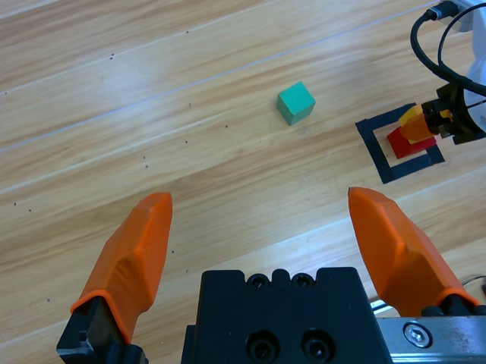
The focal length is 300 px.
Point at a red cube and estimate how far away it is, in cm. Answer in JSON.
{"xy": [406, 145], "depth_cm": 41.3}
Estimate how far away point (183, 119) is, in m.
0.472
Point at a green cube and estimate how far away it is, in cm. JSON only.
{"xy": [295, 103], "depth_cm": 42.7}
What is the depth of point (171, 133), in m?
0.468
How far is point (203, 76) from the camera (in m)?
0.486
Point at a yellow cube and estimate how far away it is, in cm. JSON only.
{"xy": [408, 115], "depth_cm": 37.3}
